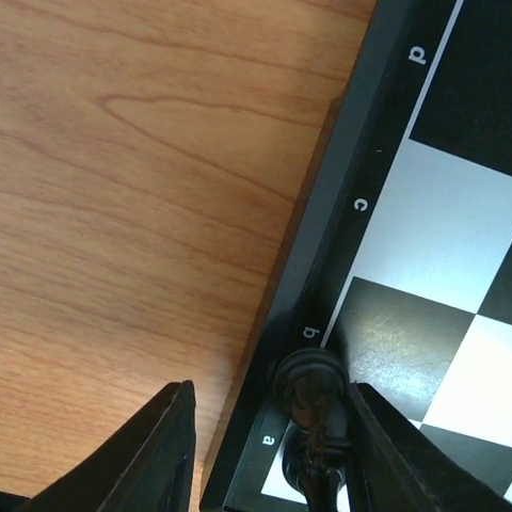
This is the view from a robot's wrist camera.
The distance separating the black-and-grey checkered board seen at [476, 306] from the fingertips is 5.4 cm.
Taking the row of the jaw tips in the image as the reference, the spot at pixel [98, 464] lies below it.
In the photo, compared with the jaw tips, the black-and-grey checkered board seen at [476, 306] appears higher.
